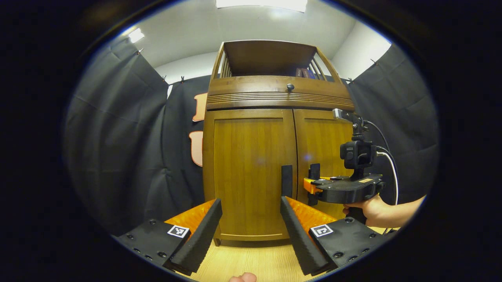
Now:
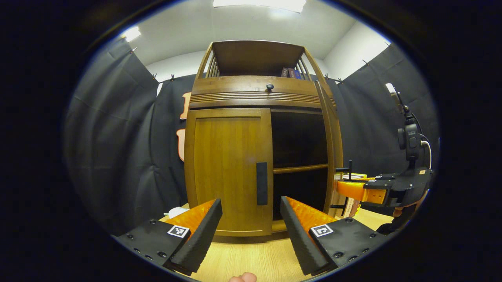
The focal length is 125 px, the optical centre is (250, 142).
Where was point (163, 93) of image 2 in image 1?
[173, 95]
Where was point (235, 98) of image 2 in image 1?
[255, 99]
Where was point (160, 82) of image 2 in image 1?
[170, 84]
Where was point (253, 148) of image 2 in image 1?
[276, 151]
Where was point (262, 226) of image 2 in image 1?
[282, 229]
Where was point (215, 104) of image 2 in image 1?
[235, 105]
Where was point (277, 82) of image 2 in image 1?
[296, 83]
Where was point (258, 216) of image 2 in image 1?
[278, 219]
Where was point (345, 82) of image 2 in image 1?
[355, 82]
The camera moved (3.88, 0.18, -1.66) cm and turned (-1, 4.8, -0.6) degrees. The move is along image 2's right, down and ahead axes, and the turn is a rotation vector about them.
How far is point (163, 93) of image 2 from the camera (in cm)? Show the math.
In image 1: (173, 95)
Lens distortion: too large to triangulate
Depth ≈ 104.3 cm
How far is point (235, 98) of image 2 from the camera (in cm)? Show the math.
In image 1: (255, 99)
Lens distortion: too large to triangulate
Depth ≈ 41.8 cm
